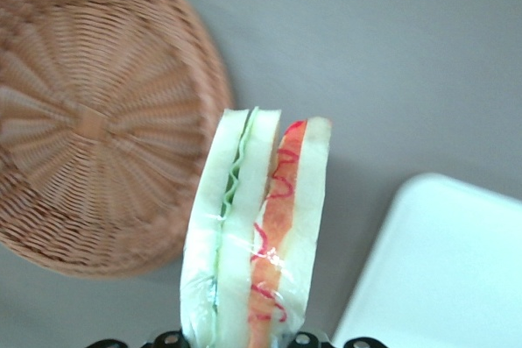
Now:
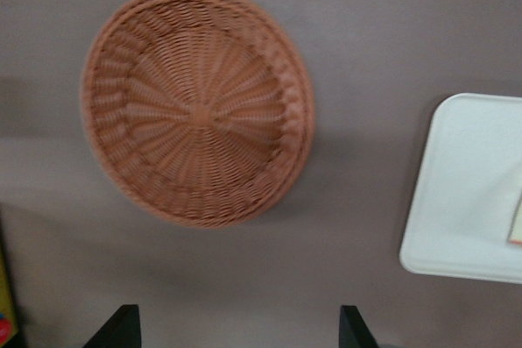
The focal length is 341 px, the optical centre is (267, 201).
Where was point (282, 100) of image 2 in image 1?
[200, 130]
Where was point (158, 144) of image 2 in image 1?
[32, 147]
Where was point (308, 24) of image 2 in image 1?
[255, 39]
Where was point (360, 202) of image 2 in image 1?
hidden
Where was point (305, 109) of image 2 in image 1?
hidden
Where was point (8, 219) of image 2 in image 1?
out of view
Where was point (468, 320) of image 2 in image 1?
out of view
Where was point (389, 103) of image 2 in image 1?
[342, 167]
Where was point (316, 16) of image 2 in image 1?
[267, 31]
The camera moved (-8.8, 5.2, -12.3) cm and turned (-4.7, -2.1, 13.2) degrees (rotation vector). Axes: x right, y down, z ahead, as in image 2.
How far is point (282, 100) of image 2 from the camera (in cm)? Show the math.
Match in image 1: (200, 130)
Lens distortion: small
Corrected for the turn = (200, 130) rotated by (4.7, 2.1, -13.2) degrees = (194, 117)
Shift in x = 194 - 282 = -88 px
Pixels from centre = 194 - 267 = -73 px
Depth = (focal length * move right - pixels from centre * move ahead) / shift = (341 * (-8.8) - (-73) * (-12.3)) / (-88) = (-3000.8 - 897.9) / (-88) = -3898.7 / (-88) = 44.3 cm
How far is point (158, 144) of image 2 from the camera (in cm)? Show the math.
Match in image 1: (32, 147)
Lens distortion: small
Corrected for the turn = (32, 147) rotated by (4.7, 2.1, -13.2) degrees = (39, 173)
Shift in x = 39 - 158 = -119 px
Pixels from centre = 39 - 267 = -228 px
Depth = (focal length * move right - pixels from centre * move ahead) / shift = (341 * (-8.8) - (-228) * (-12.3)) / (-119) = (-3000.8 - 2804.4) / (-119) = -5805.2 / (-119) = 48.8 cm
